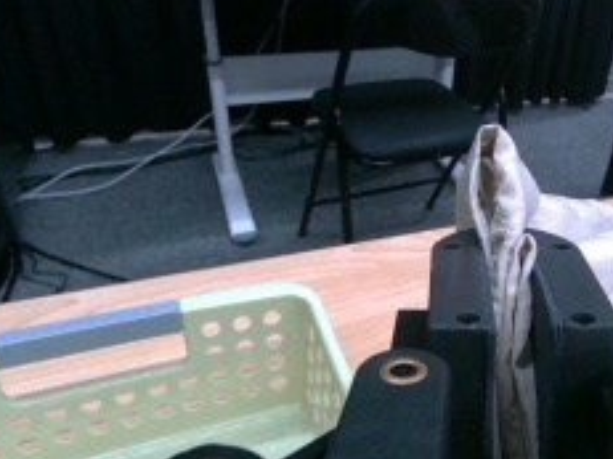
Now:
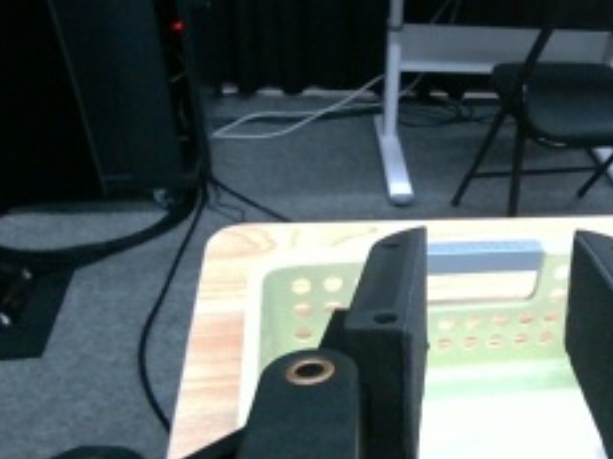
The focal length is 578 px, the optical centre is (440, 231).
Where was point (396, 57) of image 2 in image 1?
[220, 91]
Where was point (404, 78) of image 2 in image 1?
[234, 112]
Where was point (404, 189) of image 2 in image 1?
[247, 227]
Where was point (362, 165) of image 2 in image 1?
[201, 207]
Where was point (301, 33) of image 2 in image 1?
[117, 76]
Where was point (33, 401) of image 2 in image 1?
out of view
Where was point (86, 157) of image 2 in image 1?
out of view
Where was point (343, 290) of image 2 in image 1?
out of view
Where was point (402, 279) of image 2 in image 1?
on the gripper
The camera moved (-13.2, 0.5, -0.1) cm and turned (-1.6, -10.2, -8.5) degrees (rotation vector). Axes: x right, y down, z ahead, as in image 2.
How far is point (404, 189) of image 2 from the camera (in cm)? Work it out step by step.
Same point in image 1: (247, 227)
Lens distortion: small
Without the rotation = (247, 227) rotated by (1.6, 10.2, 8.5) degrees = (359, 191)
Parallax in x = 359 − 404 = -45 px
Pixels from centre = 359 − 440 = -81 px
Depth = (focal length × move right − pixels from centre × move ahead) ÷ parallax = (578 × (-13.2) − (-81) × (-0.1)) ÷ (-45) = (-7629.6 − 8.1) ÷ (-45) = -7637.7 ÷ (-45) = 169.7 cm
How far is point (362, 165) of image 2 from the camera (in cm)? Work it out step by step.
Same point in image 1: (201, 207)
Lens distortion: small
Without the rotation = (201, 207) rotated by (1.6, 10.2, 8.5) degrees = (320, 167)
Parallax in x = 320 − 362 = -42 px
Pixels from centre = 320 − 440 = -120 px
Depth = (focal length × move right − pixels from centre × move ahead) ÷ parallax = (578 × (-13.2) − (-120) × (-0.1)) ÷ (-42) = (-7629.6 − 12) ÷ (-42) = -7641.6 ÷ (-42) = 181.9 cm
